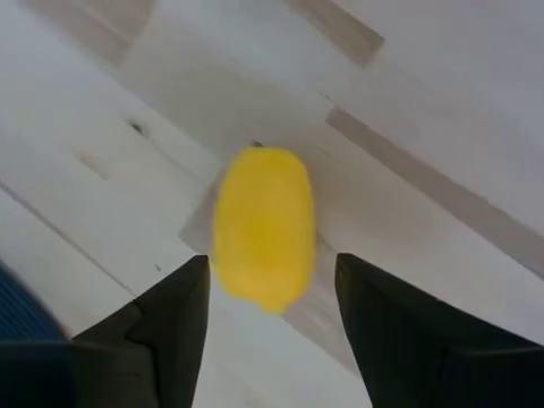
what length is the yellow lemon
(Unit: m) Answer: 0.069 m
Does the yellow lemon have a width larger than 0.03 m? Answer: Yes
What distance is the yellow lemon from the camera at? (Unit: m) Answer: 0.150 m
